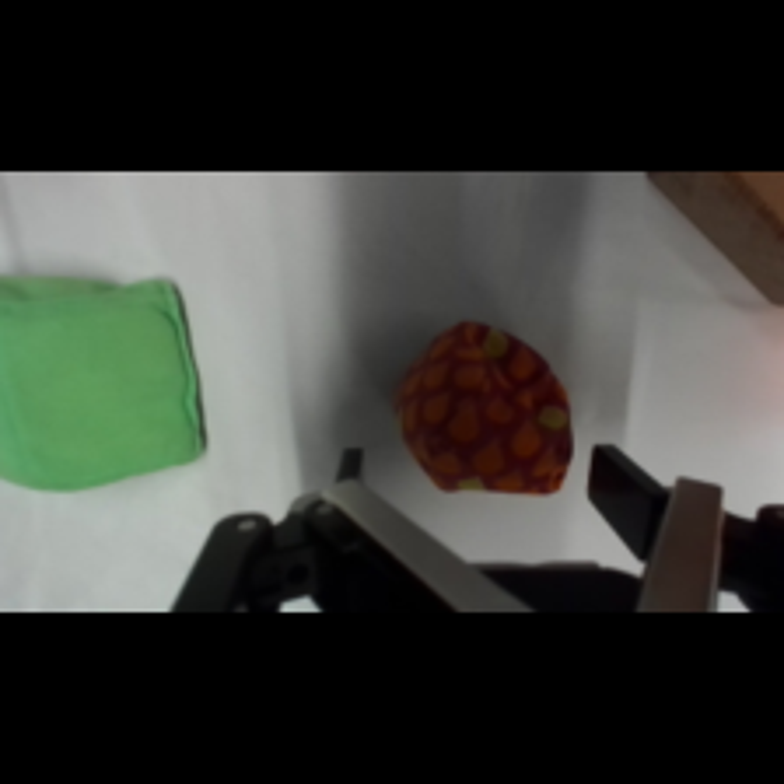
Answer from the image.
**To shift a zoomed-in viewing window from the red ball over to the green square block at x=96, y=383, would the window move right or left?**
left

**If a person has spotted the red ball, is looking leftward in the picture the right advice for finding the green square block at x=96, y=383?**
yes

